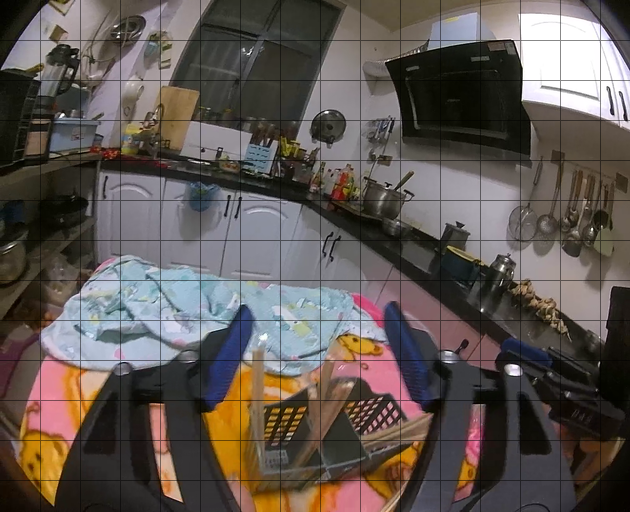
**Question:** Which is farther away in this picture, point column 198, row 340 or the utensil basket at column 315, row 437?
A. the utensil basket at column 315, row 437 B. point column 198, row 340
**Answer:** B

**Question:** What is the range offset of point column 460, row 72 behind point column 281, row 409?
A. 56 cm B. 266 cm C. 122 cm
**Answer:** A

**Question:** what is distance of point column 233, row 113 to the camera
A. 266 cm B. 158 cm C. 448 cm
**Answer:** B

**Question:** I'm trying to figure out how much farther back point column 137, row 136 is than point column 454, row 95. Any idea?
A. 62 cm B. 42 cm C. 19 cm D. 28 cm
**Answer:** D

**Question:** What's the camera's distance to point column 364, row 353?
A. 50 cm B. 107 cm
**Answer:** A

